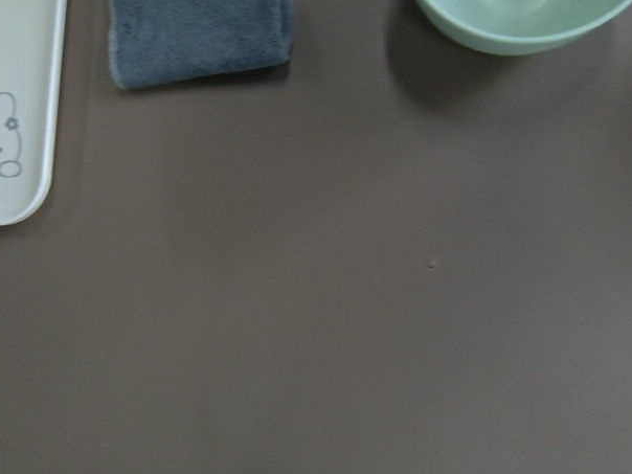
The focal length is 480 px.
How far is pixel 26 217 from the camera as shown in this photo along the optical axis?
1.115ft

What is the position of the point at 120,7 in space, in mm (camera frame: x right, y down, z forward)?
(-134, -157, 328)

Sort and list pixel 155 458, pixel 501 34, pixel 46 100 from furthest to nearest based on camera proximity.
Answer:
pixel 46 100, pixel 155 458, pixel 501 34

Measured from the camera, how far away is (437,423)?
11.32 inches

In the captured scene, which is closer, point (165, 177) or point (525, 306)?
point (525, 306)

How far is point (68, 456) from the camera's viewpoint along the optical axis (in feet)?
1.066

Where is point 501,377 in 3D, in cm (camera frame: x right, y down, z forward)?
(10.8, 8.2, 28.4)

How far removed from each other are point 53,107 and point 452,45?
27.5cm

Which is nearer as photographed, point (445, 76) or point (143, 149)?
point (445, 76)

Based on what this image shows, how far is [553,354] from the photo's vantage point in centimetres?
28.0

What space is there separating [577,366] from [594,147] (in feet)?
0.421

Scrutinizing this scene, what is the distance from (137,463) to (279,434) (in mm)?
98

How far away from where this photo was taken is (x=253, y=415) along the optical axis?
12.06 inches

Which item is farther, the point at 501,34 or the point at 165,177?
the point at 165,177

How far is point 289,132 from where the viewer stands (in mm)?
317

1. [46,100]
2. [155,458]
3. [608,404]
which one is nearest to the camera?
[608,404]

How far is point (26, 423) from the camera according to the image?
13.08 inches

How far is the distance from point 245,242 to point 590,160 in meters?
0.215

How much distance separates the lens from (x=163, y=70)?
323 millimetres

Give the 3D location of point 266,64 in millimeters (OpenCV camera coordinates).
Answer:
(-32, -113, 314)

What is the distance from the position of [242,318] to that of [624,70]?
27.7cm

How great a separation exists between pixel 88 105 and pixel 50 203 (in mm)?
75

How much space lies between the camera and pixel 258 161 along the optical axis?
0.319 m
